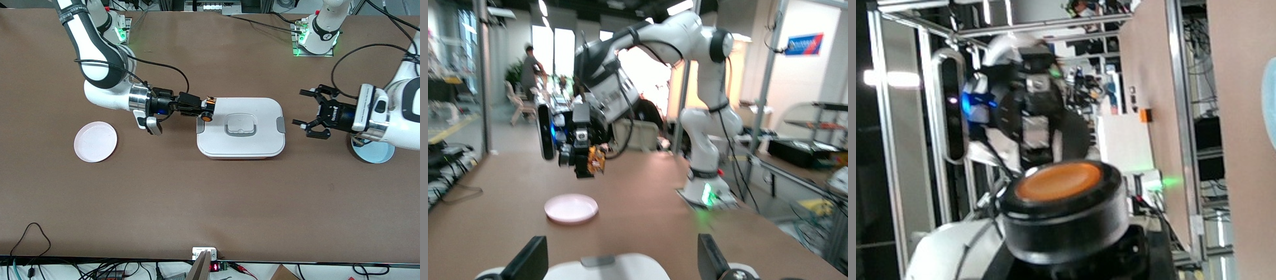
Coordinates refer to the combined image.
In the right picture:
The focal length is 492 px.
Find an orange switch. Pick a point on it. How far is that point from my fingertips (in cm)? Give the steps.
Where the fingertips would meet: at (1090, 260), depth ~ 16.4 cm
Orange switch: at (1066, 213), depth ~ 12.1 cm
Ahead = object depth - fingertip depth = 12.1 - 16.4 = -4.3 cm
Right of the fingertips ~ -0.3 cm
Down from the fingertips ~ -2.7 cm
Total distance = sqrt(ahead**2 + right**2 + down**2) = sqrt((-4.3)**2 + (-0.3)**2 + (-2.7)**2) = 5.1 cm
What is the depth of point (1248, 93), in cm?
111.5
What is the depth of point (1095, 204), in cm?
12.4
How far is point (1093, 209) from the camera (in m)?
0.12
